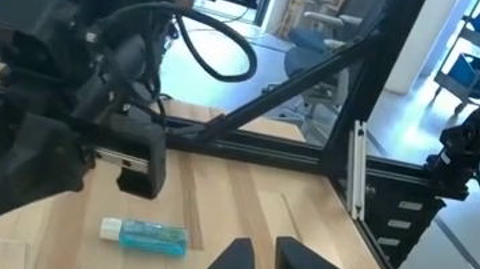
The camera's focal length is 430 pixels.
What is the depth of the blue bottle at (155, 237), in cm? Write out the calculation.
Real size ≈ 8.8 cm
Edges: (102, 228), (186, 243)
Apparent size = √((186 - 102)² + (243 - 228)²) = 85 px
Depth = focal length · real size / apparent size = 430 · 8.8 / 85 = 44.5 cm
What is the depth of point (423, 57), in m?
3.840
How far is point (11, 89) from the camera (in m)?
0.273
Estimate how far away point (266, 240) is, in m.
0.526
